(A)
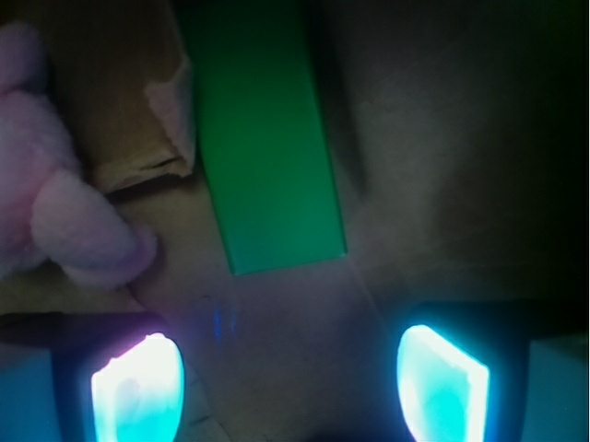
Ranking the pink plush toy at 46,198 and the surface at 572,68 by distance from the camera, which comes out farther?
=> surface at 572,68
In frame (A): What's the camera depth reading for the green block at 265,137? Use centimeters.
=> 7
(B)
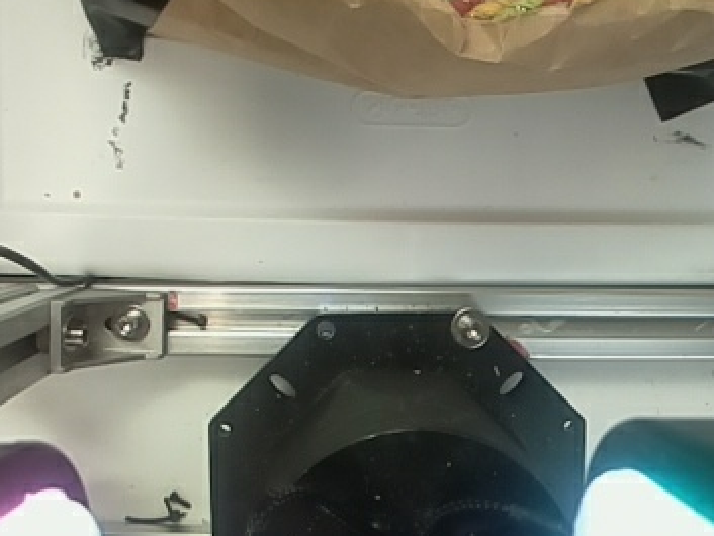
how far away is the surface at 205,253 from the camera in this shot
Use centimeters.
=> 28
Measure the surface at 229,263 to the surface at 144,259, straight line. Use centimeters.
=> 4
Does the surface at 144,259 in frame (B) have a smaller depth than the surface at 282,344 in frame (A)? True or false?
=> false
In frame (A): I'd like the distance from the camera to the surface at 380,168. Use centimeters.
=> 9
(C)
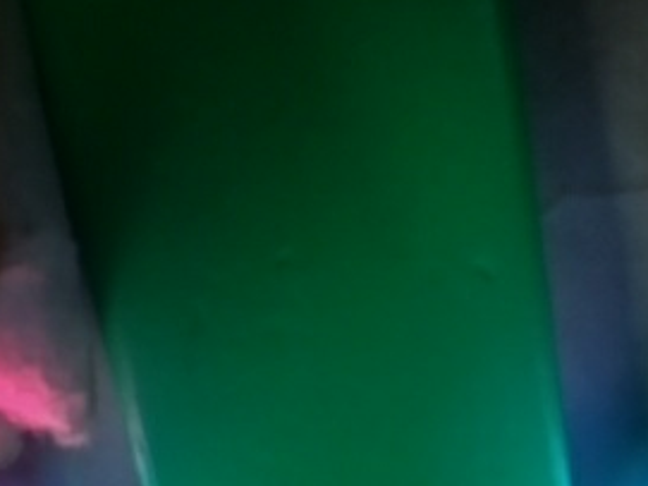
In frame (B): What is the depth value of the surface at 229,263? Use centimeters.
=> 28
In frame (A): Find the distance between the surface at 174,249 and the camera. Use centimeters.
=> 9
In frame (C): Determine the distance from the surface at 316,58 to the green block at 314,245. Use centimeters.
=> 2
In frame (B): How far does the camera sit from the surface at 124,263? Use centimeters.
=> 28
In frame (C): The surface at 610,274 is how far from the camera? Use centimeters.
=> 9
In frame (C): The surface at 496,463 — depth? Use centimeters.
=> 8
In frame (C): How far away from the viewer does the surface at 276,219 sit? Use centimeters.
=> 7
